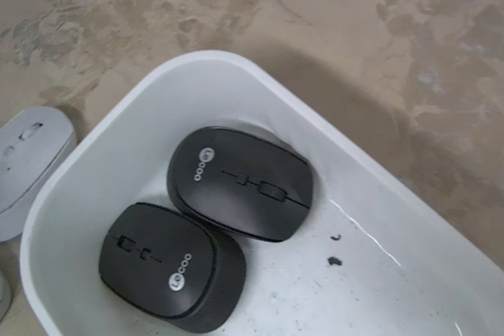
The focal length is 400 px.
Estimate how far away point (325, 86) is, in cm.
28.6
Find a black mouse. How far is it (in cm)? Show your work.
Position in the image: (240, 182)
Opposite edges: (173, 155), (308, 211)
Apparent size = √((308 - 173)² + (211 - 155)²) = 146 px
Actual size ≈ 9.2 cm
Depth = focal length × actual size / apparent size = 400 × 9.2 / 146 = 25.2 cm
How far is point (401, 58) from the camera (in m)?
0.281
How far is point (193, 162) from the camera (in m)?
0.252
